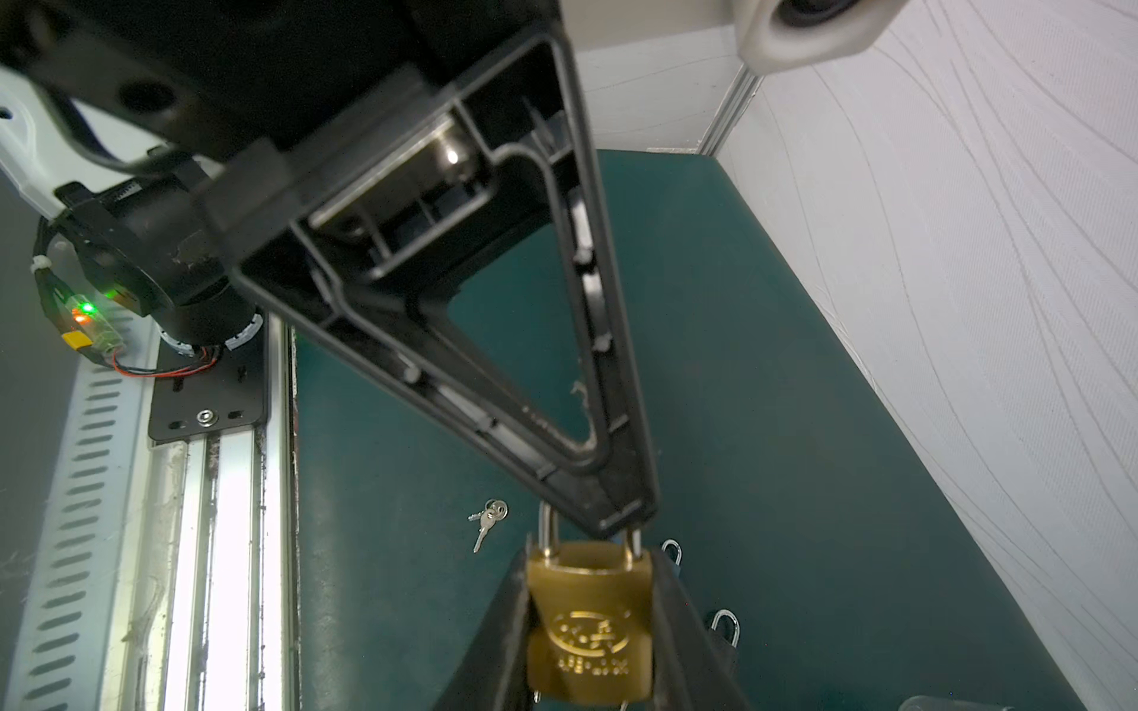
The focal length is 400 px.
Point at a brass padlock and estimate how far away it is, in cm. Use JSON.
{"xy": [587, 579], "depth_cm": 7.5}
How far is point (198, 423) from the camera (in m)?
0.309
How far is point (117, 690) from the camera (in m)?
0.237
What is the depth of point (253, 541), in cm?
29.2
